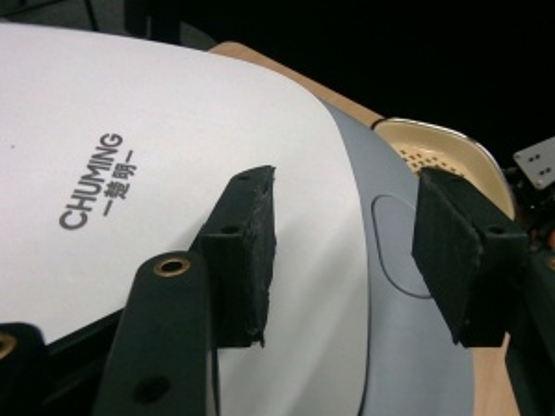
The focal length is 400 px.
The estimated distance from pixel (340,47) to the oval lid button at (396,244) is 97.8 cm.
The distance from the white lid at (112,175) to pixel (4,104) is 4.5 cm.
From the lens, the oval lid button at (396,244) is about 13.1 cm away.
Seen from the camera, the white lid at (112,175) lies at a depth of 12.9 cm.
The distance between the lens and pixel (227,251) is 7.7 cm.
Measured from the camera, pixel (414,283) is 12.3 cm away.
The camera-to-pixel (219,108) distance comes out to 15.8 cm.
